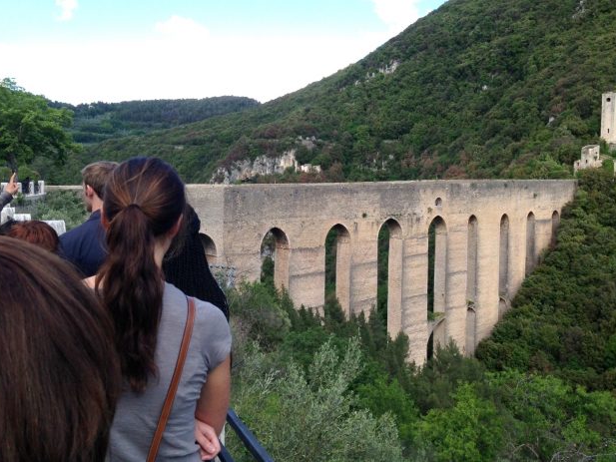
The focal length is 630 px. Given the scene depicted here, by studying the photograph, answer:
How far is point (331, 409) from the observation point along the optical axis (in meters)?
7.37

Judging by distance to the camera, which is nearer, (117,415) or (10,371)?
(10,371)

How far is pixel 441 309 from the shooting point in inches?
877

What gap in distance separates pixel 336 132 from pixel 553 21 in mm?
20667

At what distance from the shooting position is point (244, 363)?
30.8 ft

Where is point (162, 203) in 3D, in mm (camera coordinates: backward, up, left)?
(-1845, 82, 429)

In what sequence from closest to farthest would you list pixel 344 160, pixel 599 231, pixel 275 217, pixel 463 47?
pixel 275 217 → pixel 599 231 → pixel 344 160 → pixel 463 47

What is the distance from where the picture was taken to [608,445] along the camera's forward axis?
557 inches

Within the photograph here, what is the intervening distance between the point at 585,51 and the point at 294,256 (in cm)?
3603

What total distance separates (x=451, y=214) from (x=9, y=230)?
62.6ft

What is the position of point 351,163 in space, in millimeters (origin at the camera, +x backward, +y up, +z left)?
(-47474, 5125, -3314)

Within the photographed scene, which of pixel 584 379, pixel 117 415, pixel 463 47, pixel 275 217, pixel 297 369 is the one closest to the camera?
pixel 117 415

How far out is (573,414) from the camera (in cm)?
1684

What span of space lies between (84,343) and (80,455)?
0.63 ft

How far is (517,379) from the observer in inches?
712

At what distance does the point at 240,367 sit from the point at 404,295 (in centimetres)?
1146

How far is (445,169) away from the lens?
135 feet

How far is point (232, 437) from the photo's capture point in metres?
6.42

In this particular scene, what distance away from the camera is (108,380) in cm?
118

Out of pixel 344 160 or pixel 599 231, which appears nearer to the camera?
pixel 599 231

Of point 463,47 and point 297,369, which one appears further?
point 463,47

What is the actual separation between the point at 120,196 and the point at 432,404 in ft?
44.4

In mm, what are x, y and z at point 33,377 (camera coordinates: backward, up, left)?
(-1031, -242, 452)
